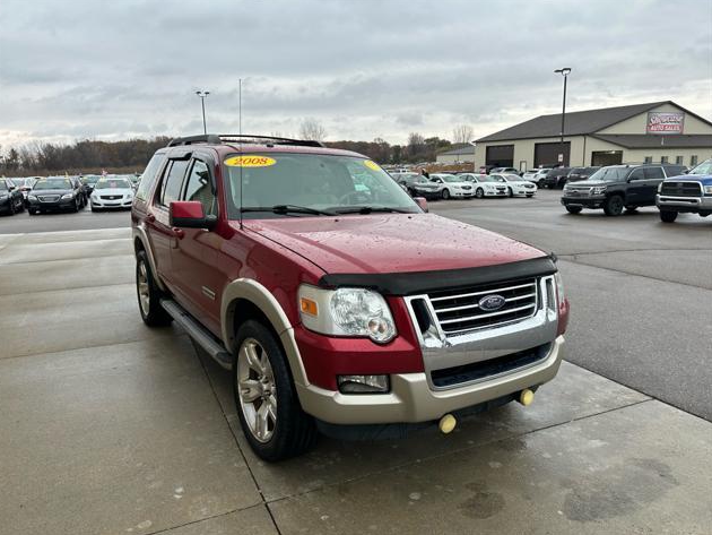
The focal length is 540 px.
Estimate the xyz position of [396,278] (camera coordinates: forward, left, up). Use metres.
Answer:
(2.55, -0.19, -0.05)

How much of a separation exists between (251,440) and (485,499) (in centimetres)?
137

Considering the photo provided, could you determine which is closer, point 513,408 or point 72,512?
point 72,512

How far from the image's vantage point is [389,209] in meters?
4.15

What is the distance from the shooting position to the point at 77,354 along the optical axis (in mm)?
4932

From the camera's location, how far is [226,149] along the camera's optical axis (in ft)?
13.4

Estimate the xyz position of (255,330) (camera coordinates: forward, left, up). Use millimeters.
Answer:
(2982, 555, -351)

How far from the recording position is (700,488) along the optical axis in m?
2.92

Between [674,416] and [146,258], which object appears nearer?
[674,416]

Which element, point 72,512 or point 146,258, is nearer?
point 72,512

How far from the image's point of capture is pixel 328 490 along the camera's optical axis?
2889 mm

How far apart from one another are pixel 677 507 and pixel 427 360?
1544mm

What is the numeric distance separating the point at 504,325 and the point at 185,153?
321 centimetres

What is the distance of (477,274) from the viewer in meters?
2.73

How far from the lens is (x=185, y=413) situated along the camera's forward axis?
3.76 m

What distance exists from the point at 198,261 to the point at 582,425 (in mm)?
2914

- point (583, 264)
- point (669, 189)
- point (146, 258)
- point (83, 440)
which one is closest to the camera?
point (83, 440)

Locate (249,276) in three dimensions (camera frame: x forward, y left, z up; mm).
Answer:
(3083, 613, -52)

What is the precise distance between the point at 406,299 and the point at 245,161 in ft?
6.48

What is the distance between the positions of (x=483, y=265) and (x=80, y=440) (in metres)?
2.71

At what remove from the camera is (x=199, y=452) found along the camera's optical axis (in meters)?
3.25

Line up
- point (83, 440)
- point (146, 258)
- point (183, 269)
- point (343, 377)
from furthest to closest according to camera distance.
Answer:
1. point (146, 258)
2. point (183, 269)
3. point (83, 440)
4. point (343, 377)

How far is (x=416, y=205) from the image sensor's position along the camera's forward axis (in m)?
4.44
